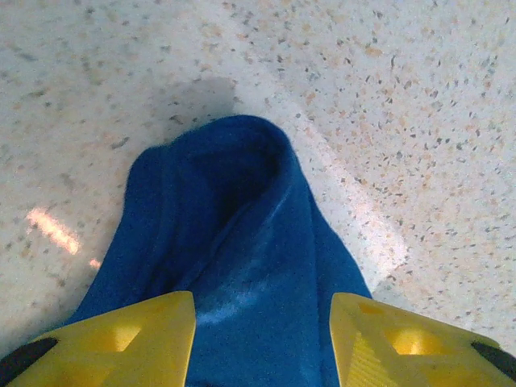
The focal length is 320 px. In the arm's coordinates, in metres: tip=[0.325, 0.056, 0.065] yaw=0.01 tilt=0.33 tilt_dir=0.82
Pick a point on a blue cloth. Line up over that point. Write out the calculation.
Blue cloth: at (222, 223)
Spot straight below the gripper: (246, 268)
Offset right in the picture ≈ -0.007 m
Offset up in the picture ≈ 0.012 m
Picture right, in the arm's axes = (cos(yaw), sin(yaw)) = (cos(0.01), sin(0.01)) = (1.000, 0.010)
Picture up, in the arm's axes = (-sin(yaw), cos(yaw)) = (-0.010, 1.000)
Move = offset right × picture right + offset up × picture up = -0.007 × (1.000, 0.010) + 0.012 × (-0.010, 1.000) = (-0.007, 0.012) m
New position = tip + move = (0.325, 0.056) + (-0.007, 0.012) = (0.318, 0.068) m
Distance to move = √((-0.007)² + 0.012²) = 0.014 m
Lined up already (within 0.02 m)? 0.014 < 0.02, so yes
